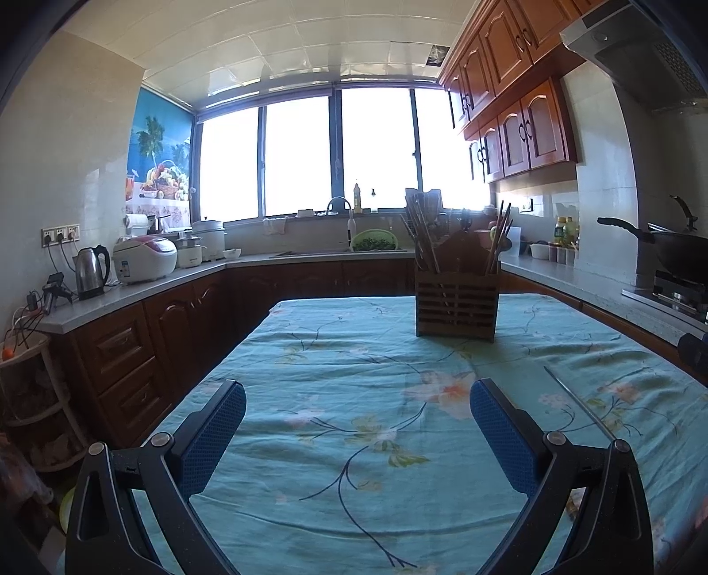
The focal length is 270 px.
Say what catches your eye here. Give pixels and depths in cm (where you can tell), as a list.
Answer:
- table (309, 354): 41.6 cm
- kettle (90, 271)
- metal chopstick (581, 403): 22.5 cm

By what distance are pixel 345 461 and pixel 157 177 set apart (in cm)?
226.7

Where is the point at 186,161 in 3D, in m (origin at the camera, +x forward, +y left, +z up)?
(1.818, 1.533, 1.255)

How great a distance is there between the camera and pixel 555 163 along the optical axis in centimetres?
84.1

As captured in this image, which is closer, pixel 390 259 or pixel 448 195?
pixel 390 259

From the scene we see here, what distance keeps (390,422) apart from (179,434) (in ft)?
0.741

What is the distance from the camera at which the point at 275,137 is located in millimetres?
1954

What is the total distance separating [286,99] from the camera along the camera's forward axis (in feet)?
5.957

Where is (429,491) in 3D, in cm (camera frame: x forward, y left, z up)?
(16.7, -5.4, -14.4)

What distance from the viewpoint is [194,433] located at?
0.066 meters

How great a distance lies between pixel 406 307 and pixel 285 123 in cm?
215.2

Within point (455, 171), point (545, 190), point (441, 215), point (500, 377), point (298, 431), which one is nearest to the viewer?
point (298, 431)

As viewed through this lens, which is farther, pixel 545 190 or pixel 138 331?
pixel 545 190

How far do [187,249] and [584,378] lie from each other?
180.9 cm

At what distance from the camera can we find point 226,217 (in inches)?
83.45

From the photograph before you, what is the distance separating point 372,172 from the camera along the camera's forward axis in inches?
79.09

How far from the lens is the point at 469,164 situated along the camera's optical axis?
1.811 m

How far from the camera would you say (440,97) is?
1790 mm
